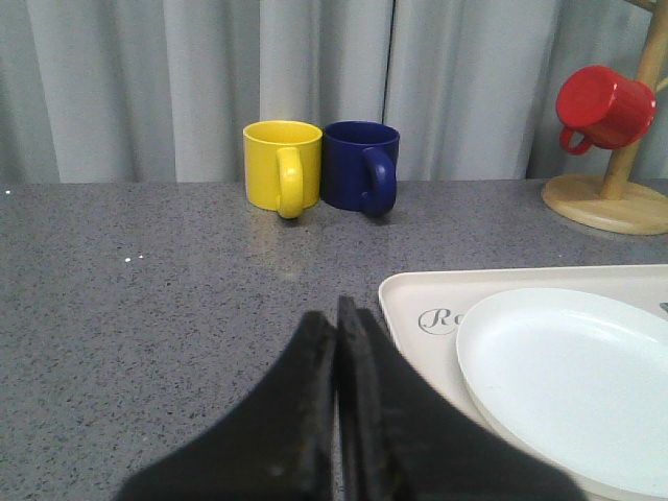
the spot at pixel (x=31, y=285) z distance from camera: 43 centimetres.
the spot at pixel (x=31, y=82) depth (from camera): 60 centimetres.
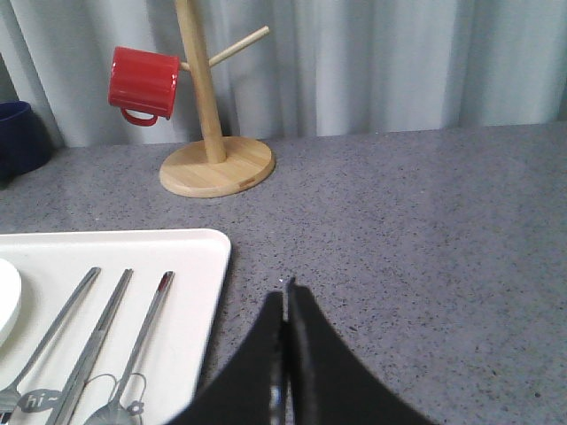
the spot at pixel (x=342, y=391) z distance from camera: 7 centimetres.
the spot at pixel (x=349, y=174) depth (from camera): 54 centimetres.
